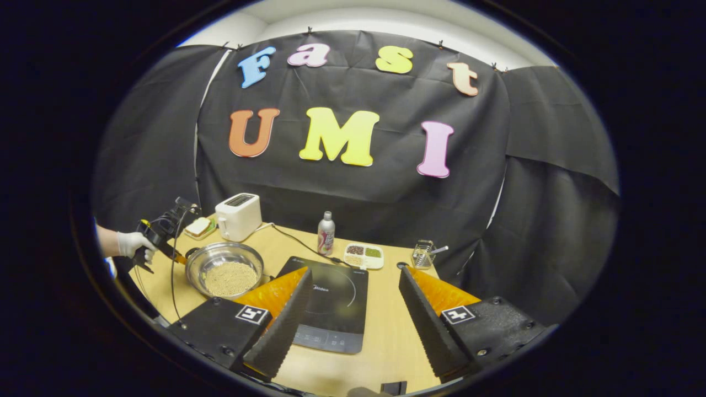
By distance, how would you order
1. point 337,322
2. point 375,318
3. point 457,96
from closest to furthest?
point 337,322
point 375,318
point 457,96

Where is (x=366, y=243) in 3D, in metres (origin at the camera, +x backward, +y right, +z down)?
(-0.795, 0.054, 0.212)

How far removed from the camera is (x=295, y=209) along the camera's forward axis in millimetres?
905

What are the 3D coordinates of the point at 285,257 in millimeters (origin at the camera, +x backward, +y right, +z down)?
(-625, -263, 240)

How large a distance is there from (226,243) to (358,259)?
49.1 centimetres

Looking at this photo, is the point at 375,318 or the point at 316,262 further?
the point at 316,262

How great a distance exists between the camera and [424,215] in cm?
86.2

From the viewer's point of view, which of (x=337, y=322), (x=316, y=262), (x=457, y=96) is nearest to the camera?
(x=337, y=322)

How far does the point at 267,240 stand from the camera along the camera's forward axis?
716 millimetres

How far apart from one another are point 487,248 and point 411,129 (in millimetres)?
844

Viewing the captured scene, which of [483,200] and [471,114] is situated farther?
[483,200]

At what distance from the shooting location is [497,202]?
786 millimetres

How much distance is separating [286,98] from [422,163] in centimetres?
81.0

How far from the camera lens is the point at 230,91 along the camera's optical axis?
2.369ft

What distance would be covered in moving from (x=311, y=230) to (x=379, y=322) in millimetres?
662

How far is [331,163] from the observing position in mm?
835

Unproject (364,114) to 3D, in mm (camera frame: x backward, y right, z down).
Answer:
(-769, 46, -479)

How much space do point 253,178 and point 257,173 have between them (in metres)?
0.042

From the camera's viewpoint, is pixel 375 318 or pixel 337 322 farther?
pixel 375 318

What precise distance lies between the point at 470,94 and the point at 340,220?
111.2 centimetres

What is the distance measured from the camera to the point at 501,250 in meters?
0.668

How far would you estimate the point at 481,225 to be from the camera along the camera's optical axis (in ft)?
2.757

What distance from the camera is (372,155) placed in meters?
0.816
